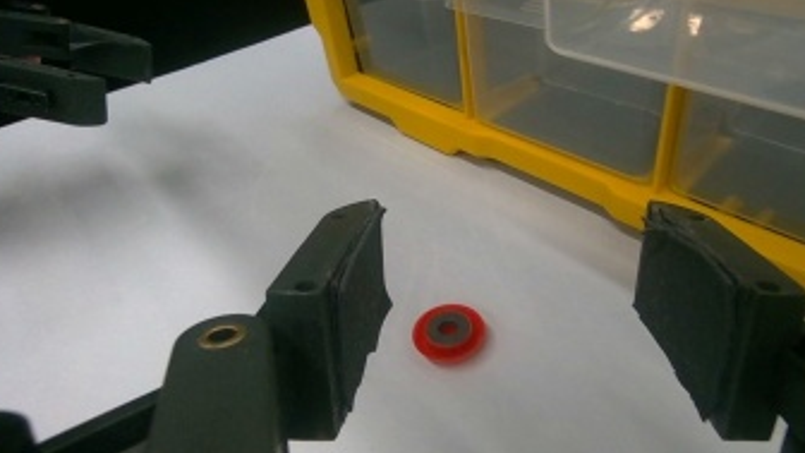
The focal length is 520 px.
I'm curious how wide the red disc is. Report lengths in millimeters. 29 mm
